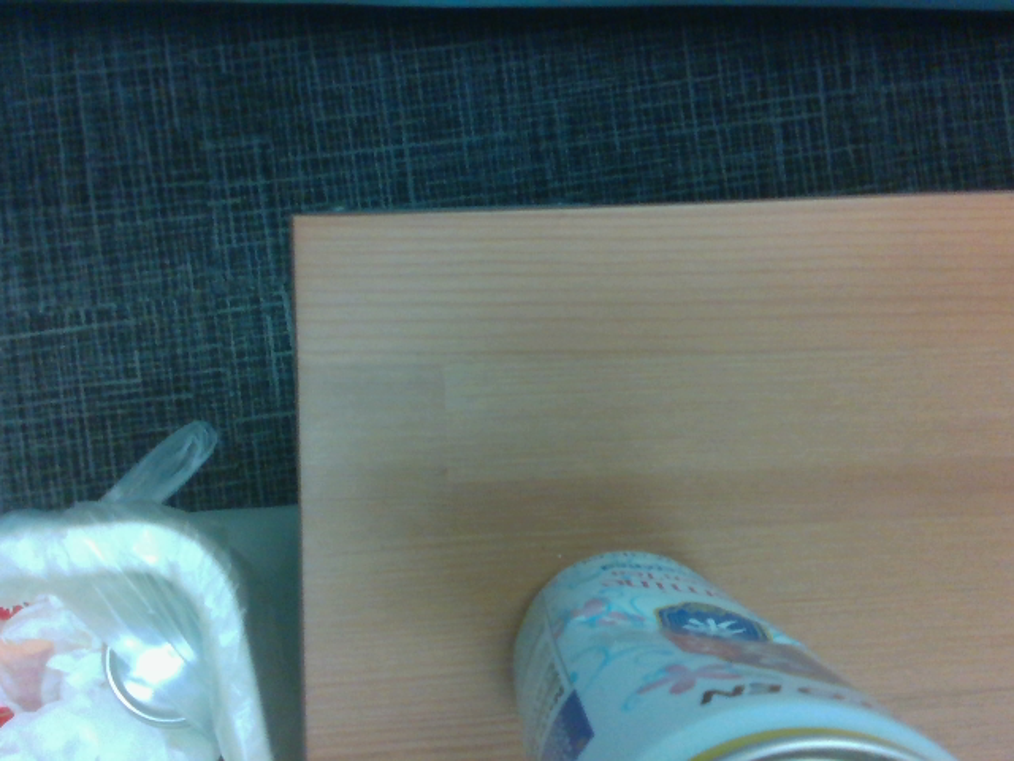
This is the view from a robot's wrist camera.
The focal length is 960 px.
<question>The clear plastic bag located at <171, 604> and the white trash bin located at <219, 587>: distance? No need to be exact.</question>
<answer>23 mm</answer>
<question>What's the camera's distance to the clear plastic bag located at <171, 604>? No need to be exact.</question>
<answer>327 mm</answer>
